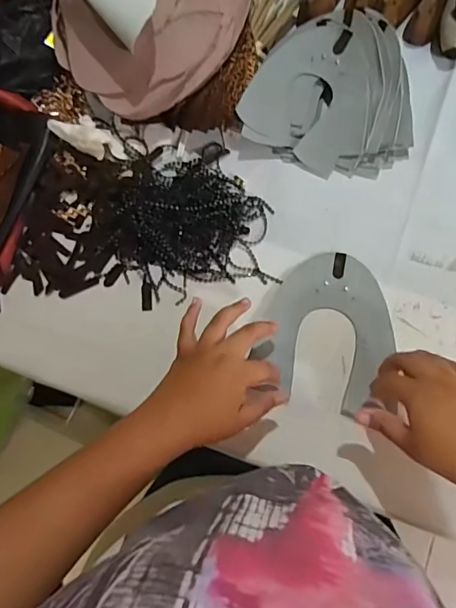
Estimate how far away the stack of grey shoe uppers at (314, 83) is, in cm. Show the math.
Endpoints: (235, 109), (411, 109)
Physical span ≈ 21.2 cm
Span in pixels = 411 − 235 = 176 px
Focal length ≈ 460 px
Distance from the camera = focal length × physical span / span in pixels = 460 × 21.2 / 176 = 55.4 cm
